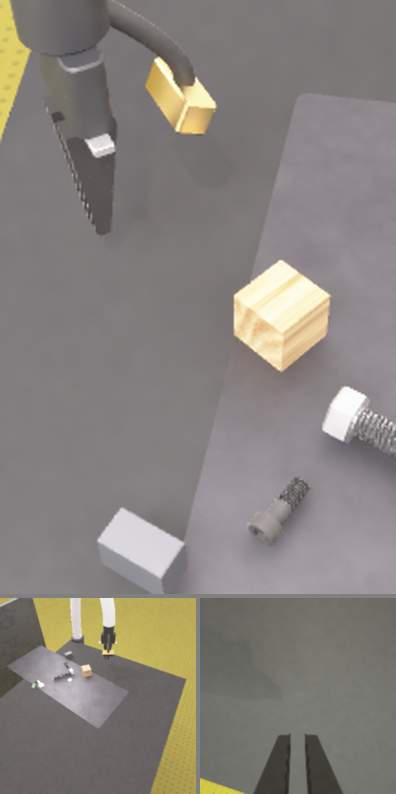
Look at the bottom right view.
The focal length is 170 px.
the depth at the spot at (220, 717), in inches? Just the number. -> 5.3
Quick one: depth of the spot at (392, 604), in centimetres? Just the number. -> 10.5
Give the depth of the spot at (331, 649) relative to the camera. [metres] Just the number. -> 0.115
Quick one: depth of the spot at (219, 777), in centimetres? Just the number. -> 16.1
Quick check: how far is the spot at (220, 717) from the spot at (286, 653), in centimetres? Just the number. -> 7.2
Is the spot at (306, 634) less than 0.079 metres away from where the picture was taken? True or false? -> false
